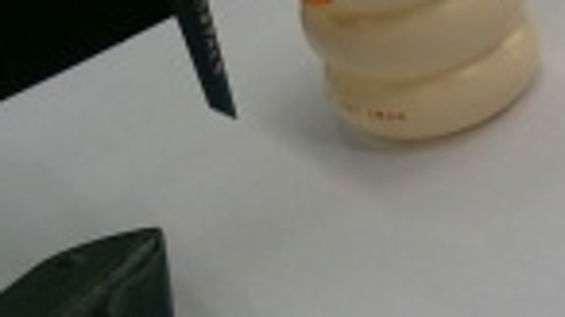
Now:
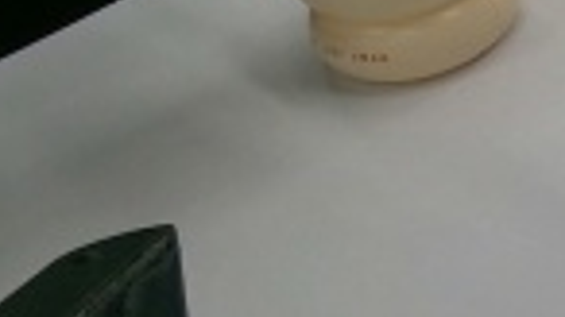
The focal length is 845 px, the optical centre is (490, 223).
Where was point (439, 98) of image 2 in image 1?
[456, 157]
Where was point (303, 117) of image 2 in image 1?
[316, 173]
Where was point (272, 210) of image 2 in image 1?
[284, 273]
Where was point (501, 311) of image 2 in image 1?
out of view
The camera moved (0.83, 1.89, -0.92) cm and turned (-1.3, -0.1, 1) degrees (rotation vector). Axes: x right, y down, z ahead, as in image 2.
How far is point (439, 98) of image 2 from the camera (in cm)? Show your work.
In image 1: (456, 157)
Lens distortion: small
Corrected for the turn = (456, 157) rotated by (1.3, 0.1, -1) degrees = (456, 138)
Shift in y = 138 - 98 = 40 px
Pixels from centre = 138 - 223 = -85 px
Depth = (focal length × move down - pixels from centre × move ahead) / shift = (845 × 1.89 - (-85) × (-0.92)) / 40 = (1597.05 - 78.2) / 40 = 1518.85 / 40 = 38.0 cm
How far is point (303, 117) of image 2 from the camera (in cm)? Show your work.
In image 1: (316, 173)
Lens distortion: small
Corrected for the turn = (316, 173) rotated by (1.3, 0.1, -1) degrees = (316, 157)
Shift in y = 157 - 117 = 40 px
Pixels from centre = 157 - 223 = -66 px
Depth = (focal length × move down - pixels from centre × move ahead) / shift = (845 × 1.89 - (-66) × (-0.92)) / 40 = (1597.05 - 60.72) / 40 = 1536.33 / 40 = 38.4 cm
